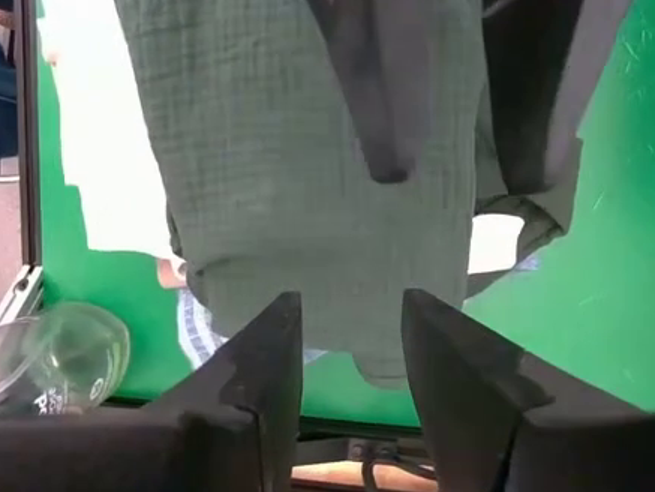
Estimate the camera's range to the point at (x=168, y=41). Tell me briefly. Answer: Close to 22.2 cm.
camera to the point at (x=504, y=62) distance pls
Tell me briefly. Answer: It's about 12.5 cm away.
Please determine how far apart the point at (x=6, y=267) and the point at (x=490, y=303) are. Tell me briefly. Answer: It's about 132.0 cm.
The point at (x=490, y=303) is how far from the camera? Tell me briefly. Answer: That's 36.0 cm.
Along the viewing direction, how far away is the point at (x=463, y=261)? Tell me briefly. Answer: Looks like 24.7 cm.
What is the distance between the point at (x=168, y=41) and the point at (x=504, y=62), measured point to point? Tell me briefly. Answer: It's about 16.1 cm.
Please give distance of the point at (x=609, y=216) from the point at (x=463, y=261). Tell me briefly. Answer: About 16.2 cm apart.
